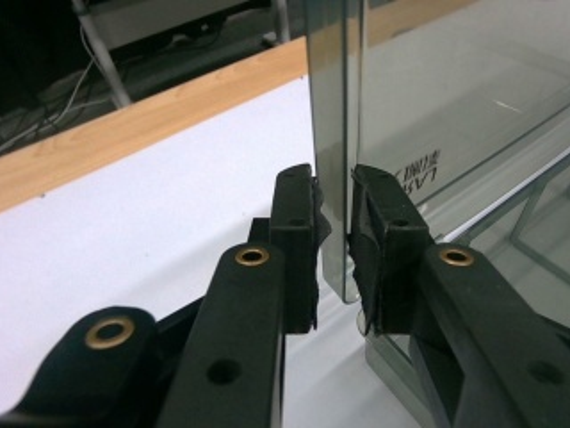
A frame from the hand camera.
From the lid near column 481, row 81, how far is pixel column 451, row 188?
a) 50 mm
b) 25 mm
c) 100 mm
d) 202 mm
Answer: a) 50 mm
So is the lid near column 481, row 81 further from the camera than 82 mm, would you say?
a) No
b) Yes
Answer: b) Yes
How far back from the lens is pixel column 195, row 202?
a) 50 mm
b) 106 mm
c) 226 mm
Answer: c) 226 mm
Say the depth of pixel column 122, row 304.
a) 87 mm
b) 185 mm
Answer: b) 185 mm
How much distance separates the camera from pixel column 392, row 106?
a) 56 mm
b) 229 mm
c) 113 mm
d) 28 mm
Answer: c) 113 mm
